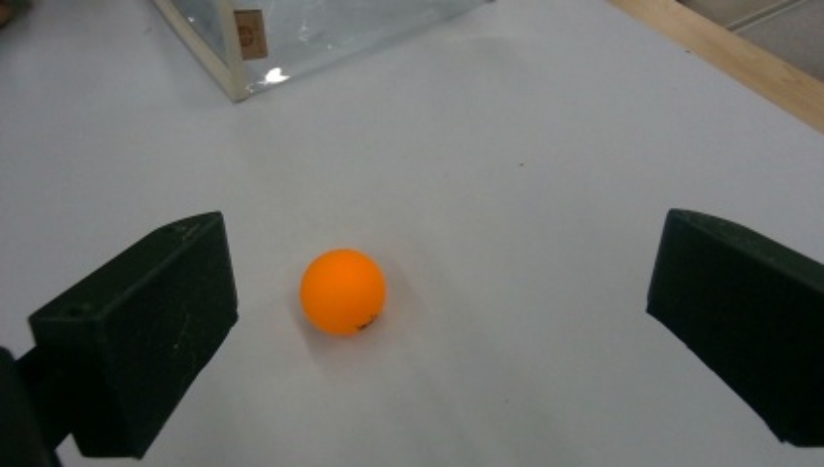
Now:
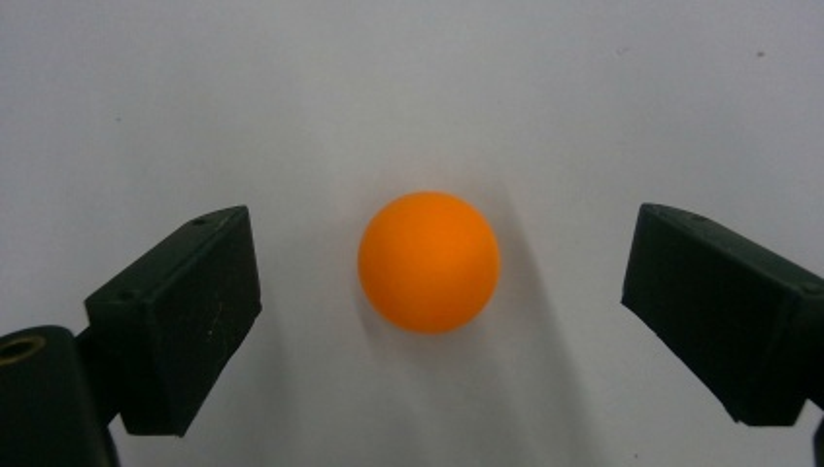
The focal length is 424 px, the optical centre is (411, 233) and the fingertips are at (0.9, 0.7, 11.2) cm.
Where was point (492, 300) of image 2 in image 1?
[385, 309]
